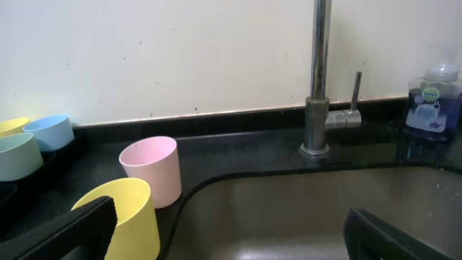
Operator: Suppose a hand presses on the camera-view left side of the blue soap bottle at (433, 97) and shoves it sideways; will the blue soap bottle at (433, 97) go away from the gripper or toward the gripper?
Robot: away from the gripper
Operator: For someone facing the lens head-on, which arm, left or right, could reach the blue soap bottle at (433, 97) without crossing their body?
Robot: left
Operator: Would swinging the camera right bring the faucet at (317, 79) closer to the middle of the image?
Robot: yes
